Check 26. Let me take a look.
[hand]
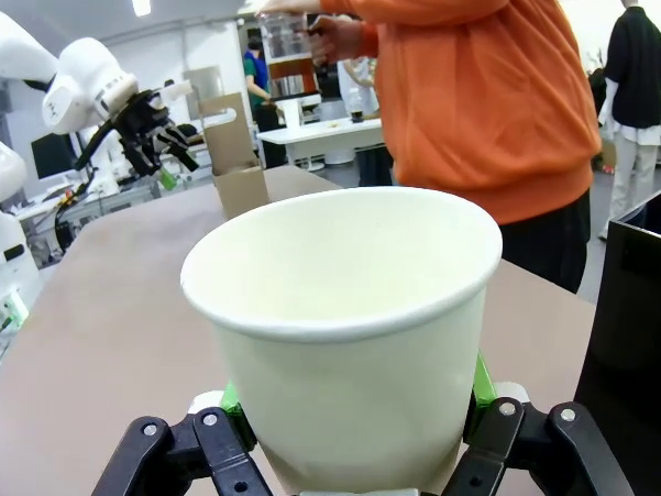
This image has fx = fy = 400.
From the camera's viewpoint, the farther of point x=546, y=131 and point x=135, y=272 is point x=135, y=272.
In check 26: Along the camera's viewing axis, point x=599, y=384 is 0.16 m out.
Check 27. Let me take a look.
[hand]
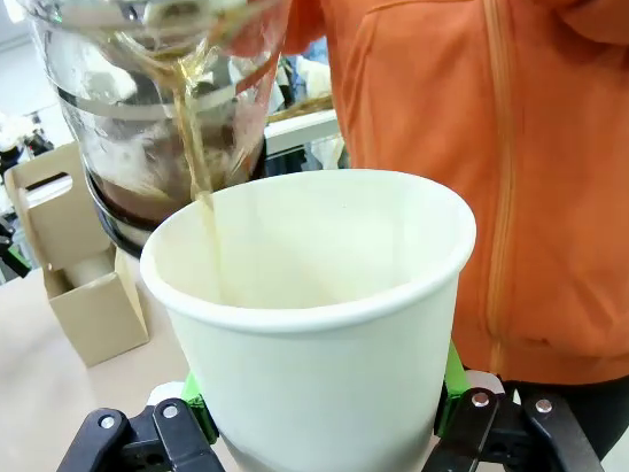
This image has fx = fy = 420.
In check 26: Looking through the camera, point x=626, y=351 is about 0.14 m away.
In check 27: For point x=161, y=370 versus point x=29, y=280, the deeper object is point x=29, y=280.
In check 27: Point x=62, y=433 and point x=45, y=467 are 0.04 m apart.
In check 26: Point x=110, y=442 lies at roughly 0.25 m from the camera.
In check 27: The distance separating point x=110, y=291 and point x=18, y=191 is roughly 0.16 m.
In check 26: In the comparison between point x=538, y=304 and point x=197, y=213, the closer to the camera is point x=538, y=304.
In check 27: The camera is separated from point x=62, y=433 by 0.30 m.
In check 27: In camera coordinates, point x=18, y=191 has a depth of 0.38 m.
